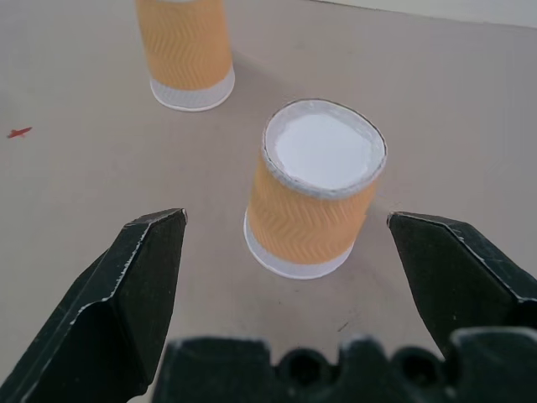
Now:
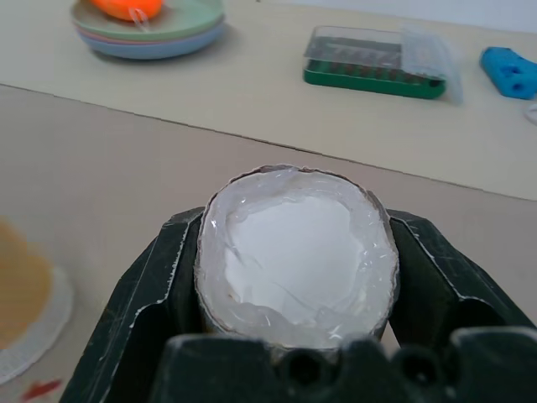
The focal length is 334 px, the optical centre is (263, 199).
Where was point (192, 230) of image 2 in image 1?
on the gripper
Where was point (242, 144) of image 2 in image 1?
out of view
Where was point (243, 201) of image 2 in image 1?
moved
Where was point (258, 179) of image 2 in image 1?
moved
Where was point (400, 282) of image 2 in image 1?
on the gripper
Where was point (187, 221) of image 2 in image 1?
on the gripper
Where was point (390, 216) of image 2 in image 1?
on the gripper
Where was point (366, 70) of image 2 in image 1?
out of view
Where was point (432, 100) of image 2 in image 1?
out of view
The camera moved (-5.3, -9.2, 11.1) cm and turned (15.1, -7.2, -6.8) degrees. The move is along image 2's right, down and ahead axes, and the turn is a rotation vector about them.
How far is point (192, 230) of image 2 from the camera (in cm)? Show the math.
Same point in image 1: it moves with the camera, so can't triangulate
Depth ≈ 7.7 cm
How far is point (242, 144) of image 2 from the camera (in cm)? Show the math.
Same point in image 1: out of view, so can't triangulate
Depth ≈ 29.8 cm
